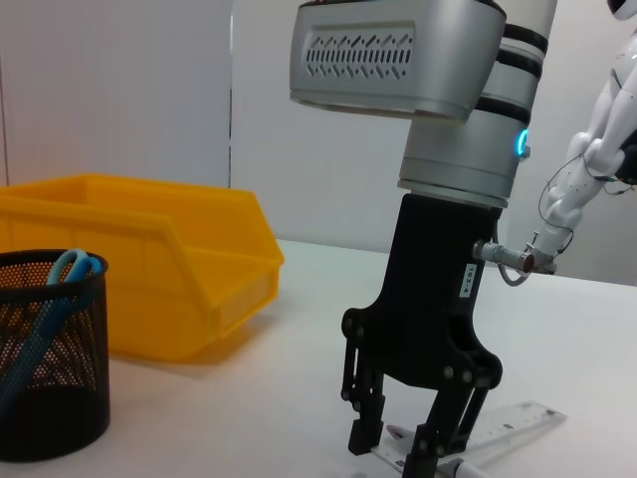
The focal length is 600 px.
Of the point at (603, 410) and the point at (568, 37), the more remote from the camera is the point at (568, 37).
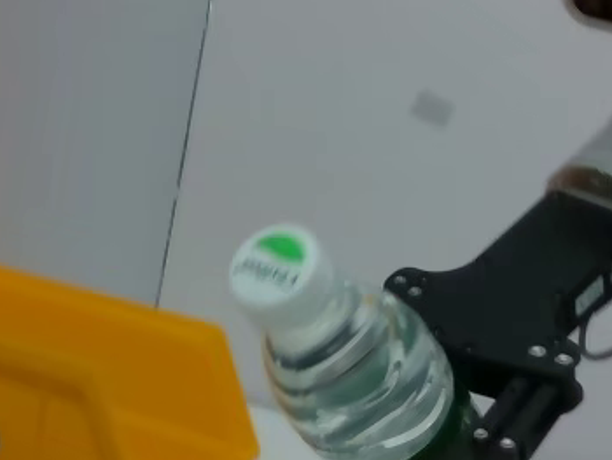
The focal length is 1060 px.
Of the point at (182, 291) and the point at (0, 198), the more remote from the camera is the point at (182, 291).
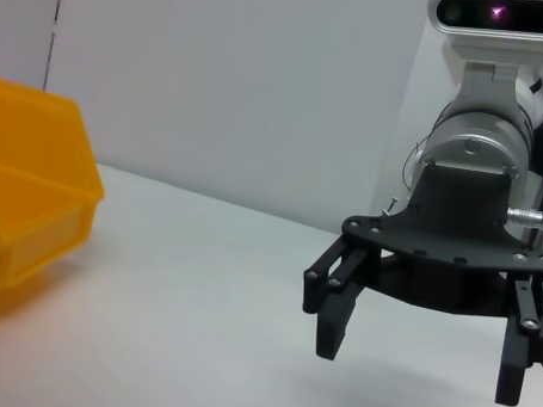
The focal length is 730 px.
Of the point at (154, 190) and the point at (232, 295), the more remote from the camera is the point at (154, 190).
